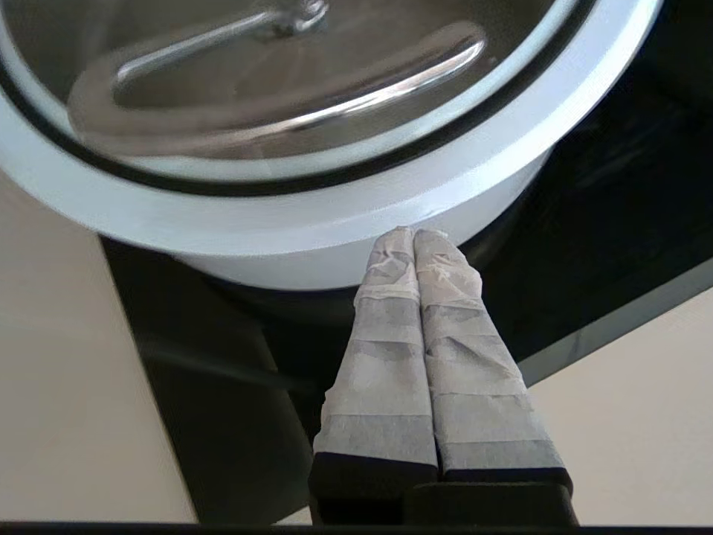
Range to the spot at 514,119? Answer: About 0.176m
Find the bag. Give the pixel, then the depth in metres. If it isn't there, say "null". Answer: null
